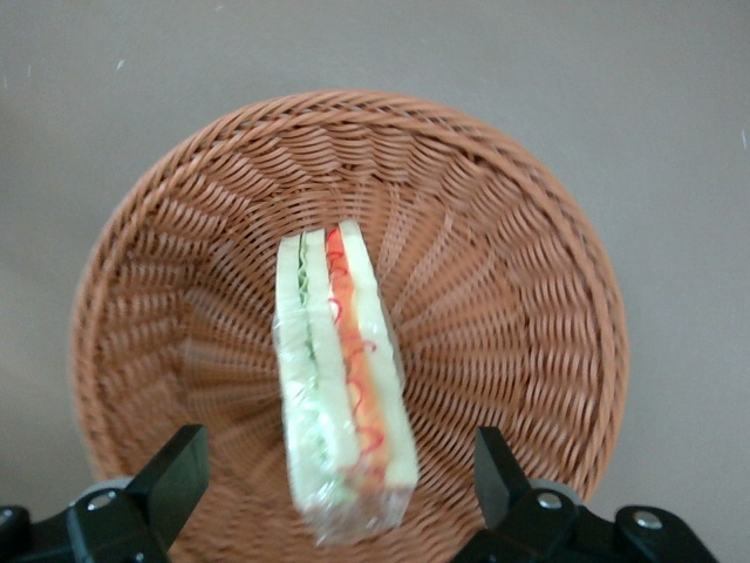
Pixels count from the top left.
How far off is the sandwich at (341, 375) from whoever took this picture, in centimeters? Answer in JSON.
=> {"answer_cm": 19.1}
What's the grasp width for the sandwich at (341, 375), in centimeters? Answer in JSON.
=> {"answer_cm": 5.4}
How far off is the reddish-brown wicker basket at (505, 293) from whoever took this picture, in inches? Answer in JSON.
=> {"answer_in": 10.8}
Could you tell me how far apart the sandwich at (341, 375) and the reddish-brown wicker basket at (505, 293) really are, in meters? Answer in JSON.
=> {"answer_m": 0.129}
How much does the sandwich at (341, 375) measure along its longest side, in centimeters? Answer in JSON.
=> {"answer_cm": 15.5}
